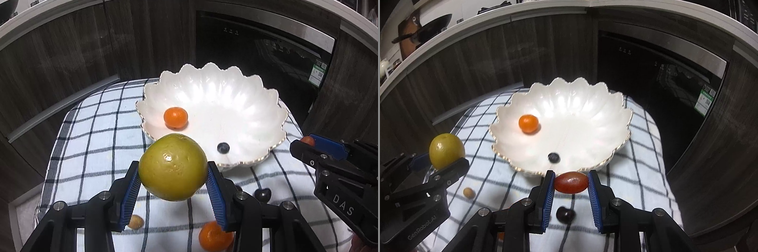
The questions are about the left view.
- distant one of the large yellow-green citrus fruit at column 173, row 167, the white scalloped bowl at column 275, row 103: white scalloped bowl
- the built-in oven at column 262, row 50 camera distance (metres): 0.476
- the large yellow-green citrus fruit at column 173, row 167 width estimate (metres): 0.044
